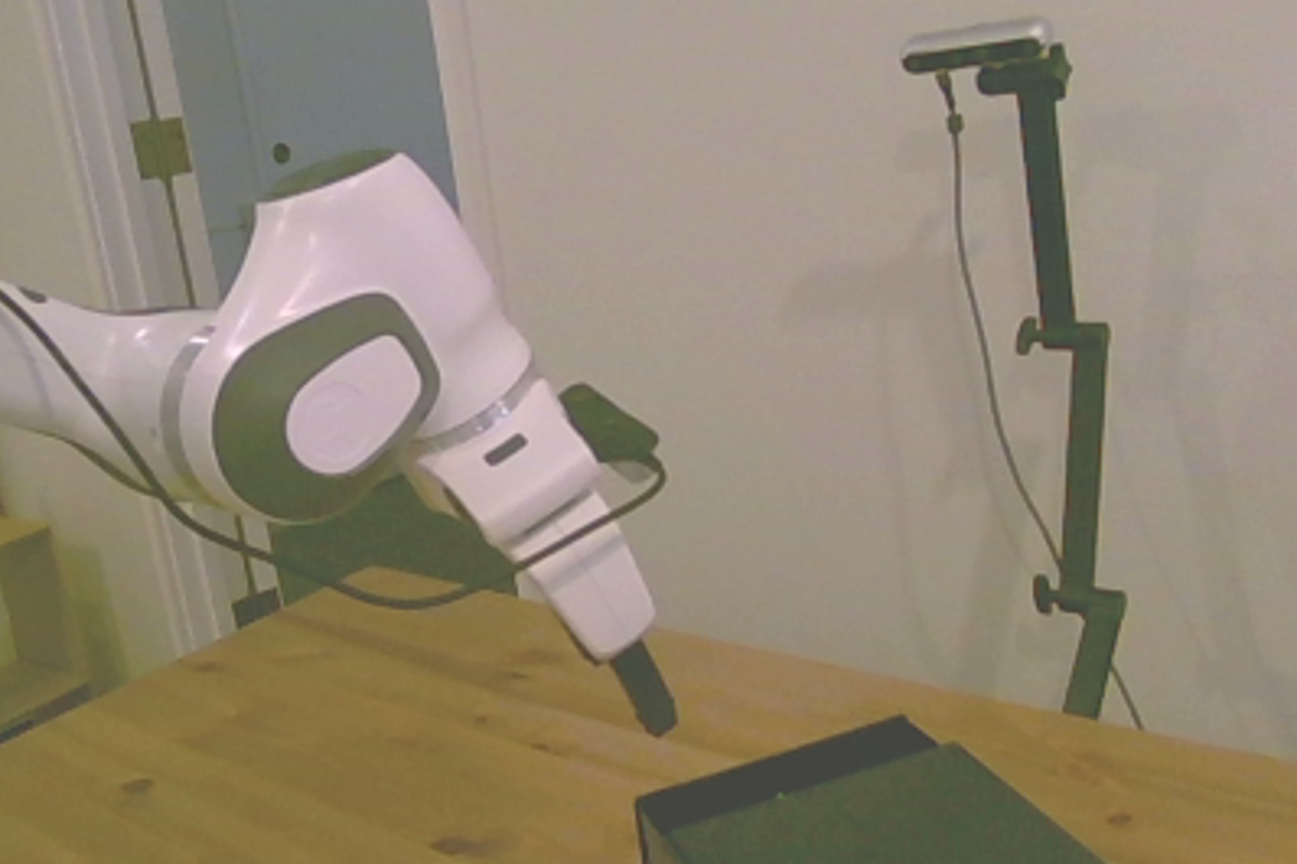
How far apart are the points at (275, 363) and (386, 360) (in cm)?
4.9
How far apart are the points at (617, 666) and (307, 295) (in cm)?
25.4
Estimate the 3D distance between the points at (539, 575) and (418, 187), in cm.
18.7
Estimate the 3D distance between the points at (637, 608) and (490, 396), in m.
0.12
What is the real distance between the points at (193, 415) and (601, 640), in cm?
21.4
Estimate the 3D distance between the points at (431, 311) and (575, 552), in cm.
12.9
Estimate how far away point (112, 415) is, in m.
0.60
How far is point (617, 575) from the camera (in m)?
0.60
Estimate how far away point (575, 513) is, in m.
0.60
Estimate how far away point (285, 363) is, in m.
0.53
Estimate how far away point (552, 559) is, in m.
0.59
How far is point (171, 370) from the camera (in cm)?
56.4
